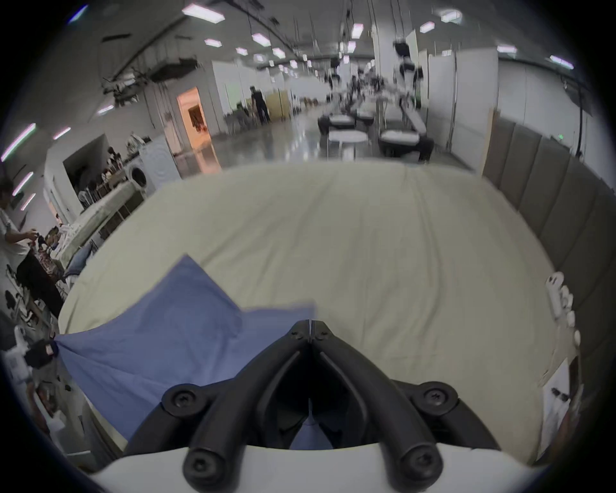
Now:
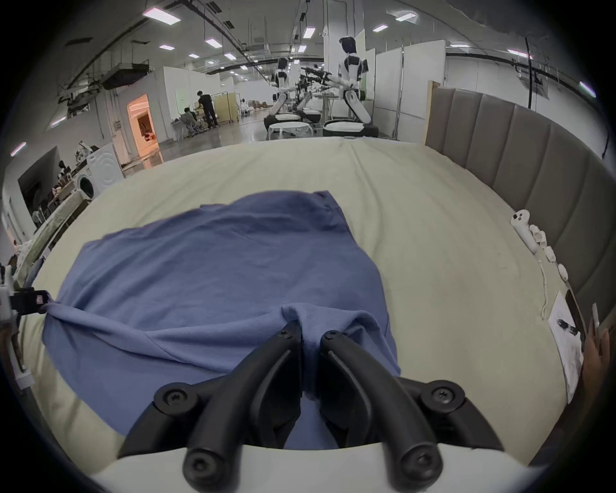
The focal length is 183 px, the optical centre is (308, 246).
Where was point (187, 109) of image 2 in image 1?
[239, 104]
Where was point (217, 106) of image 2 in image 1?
[269, 103]
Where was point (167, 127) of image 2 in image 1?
[220, 121]
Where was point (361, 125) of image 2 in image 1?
[417, 137]
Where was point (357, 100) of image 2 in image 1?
[413, 110]
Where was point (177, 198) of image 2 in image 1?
[254, 228]
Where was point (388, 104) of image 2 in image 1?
[442, 112]
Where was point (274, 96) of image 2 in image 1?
[328, 97]
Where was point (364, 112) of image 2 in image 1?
[420, 122]
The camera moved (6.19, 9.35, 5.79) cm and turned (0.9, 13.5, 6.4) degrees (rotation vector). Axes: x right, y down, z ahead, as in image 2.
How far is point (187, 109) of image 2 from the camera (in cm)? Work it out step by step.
Match in image 1: (239, 104)
Lens distortion: too large to triangulate
Estimated depth ≈ 415.6 cm
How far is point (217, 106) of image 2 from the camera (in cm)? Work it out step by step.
Match in image 1: (269, 103)
Lens distortion: too large to triangulate
Estimated depth ≈ 506.3 cm
